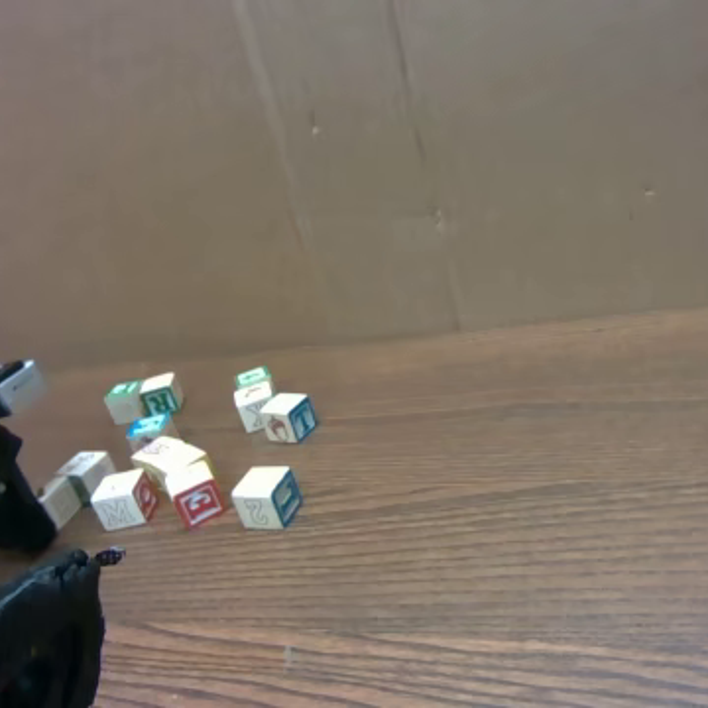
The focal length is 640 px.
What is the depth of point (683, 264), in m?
0.58
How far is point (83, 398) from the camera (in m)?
0.72
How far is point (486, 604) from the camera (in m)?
0.33
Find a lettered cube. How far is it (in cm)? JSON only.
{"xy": [290, 419], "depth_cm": 50.8}
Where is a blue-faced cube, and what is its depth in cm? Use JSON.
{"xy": [154, 425], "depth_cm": 53.2}
